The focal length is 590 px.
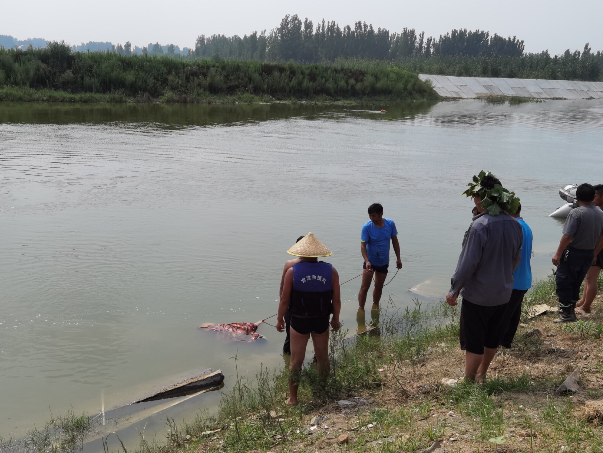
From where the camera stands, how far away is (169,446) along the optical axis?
5139 millimetres

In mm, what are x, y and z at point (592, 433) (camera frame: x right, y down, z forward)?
(1968, 1400, 4043)

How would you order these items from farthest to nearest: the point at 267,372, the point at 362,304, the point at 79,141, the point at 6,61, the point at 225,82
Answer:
the point at 225,82, the point at 6,61, the point at 79,141, the point at 362,304, the point at 267,372

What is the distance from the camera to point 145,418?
5.85m

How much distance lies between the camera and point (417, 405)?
5.30 metres

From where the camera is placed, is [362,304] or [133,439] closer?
[133,439]

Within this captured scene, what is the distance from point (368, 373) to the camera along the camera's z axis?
244 inches

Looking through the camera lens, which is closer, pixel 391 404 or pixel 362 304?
pixel 391 404

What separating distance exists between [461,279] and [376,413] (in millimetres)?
1361

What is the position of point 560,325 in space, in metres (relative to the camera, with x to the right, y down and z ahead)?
(3.11, 1.19, 7.20)

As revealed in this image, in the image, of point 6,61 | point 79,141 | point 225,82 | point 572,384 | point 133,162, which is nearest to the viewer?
point 572,384

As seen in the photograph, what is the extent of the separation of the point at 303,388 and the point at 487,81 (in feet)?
248

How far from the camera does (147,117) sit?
33798 mm

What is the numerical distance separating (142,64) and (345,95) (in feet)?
63.7

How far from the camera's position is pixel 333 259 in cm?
1104

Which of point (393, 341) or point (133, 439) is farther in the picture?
point (393, 341)

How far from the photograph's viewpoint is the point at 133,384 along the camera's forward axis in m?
6.57

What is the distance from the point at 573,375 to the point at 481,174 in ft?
6.32

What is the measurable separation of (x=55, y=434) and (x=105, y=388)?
1.01 metres

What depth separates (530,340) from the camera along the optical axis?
6.63 metres

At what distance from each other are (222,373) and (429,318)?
10.8 ft

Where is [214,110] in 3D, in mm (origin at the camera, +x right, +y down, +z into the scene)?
(-5956, -7840, 40112)

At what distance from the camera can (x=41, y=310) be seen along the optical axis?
8100 millimetres
